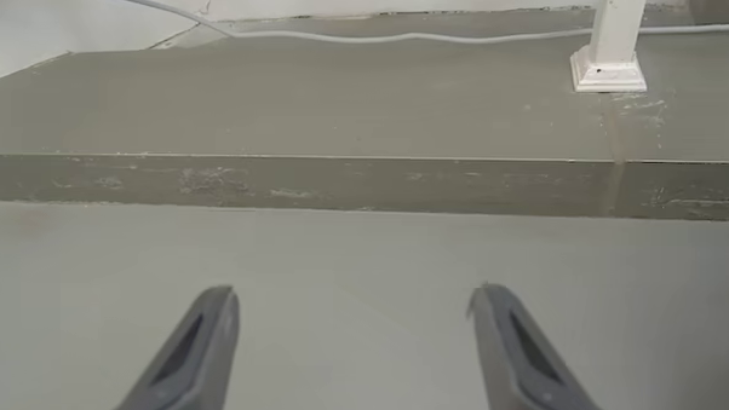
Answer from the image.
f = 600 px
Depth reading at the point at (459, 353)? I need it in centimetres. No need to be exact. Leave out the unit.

51

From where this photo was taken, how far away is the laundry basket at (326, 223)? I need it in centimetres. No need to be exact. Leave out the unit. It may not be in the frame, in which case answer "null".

null

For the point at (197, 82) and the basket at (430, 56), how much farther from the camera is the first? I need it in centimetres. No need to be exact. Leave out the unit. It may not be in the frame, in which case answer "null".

null

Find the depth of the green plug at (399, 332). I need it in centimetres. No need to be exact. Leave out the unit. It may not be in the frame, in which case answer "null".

null

